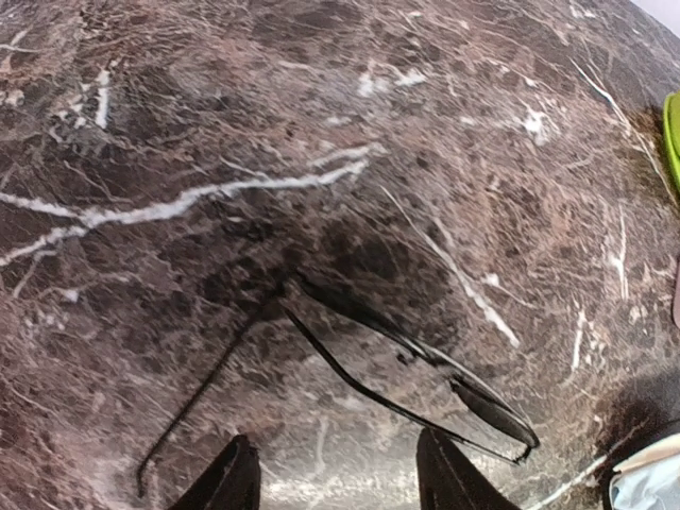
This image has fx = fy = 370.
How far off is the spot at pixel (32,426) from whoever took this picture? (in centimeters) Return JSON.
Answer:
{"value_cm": 13.7}
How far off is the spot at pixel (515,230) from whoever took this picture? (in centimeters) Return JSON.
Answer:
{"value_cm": 19.3}
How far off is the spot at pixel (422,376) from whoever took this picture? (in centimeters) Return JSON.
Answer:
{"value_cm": 17.5}
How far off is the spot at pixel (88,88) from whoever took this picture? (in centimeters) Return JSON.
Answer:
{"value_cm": 16.2}
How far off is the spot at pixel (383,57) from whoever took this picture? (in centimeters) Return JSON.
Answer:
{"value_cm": 19.1}
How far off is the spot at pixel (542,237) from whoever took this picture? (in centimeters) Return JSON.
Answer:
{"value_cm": 19.6}
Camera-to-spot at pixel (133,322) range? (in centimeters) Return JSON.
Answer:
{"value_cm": 15.5}
